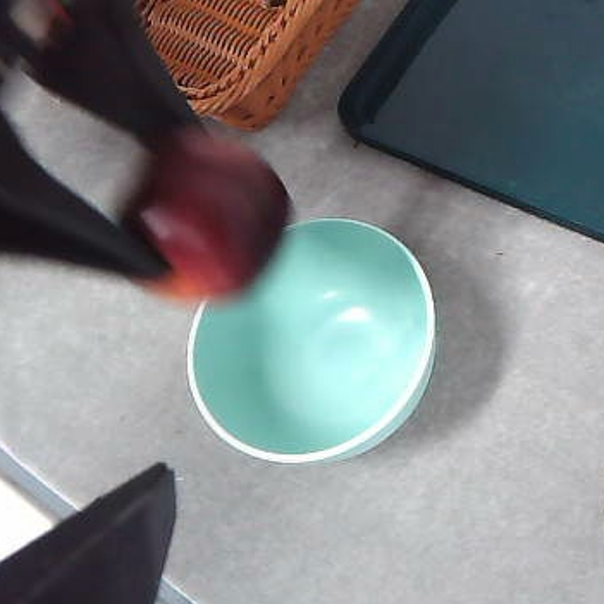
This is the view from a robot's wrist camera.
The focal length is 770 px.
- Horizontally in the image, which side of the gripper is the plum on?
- left
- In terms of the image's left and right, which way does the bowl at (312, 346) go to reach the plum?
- left
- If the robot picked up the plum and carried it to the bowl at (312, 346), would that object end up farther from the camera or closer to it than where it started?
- farther
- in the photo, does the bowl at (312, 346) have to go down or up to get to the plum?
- up
